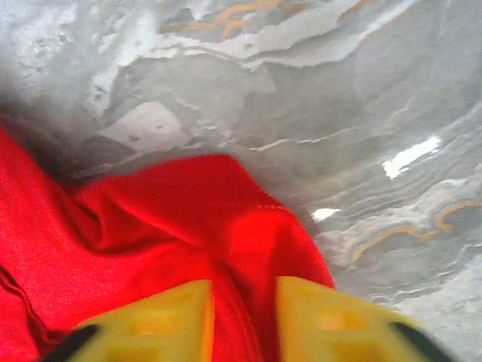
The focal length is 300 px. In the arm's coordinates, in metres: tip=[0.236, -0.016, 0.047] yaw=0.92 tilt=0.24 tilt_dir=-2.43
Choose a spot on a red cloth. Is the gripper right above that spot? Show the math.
Red cloth: at (96, 248)
Going straight down, the gripper lands at: (256, 256)
Error right in the image ≈ -0.067 m
Error up in the image ≈ -0.002 m
Image right, in the arm's axes = (cos(yaw), sin(yaw)) = (cos(0.92), sin(0.92)) = (0.606, 0.796)
Image up, in the arm's axes = (-sin(yaw), cos(yaw)) = (-0.796, 0.606)
Move = error right · image right + error up · image up = -0.067 · (0.606, 0.796) + (-0.002) · (-0.796, 0.606) = (-0.039, -0.055) m
New position = tip + move = (0.236, -0.016) + (-0.039, -0.055) = (0.197, -0.071) m
Distance to move = √((-0.039)² + (-0.055)²) = 0.067 m
Lined up (within 0.02 m)? 0.067 ≥ 0.02, so no
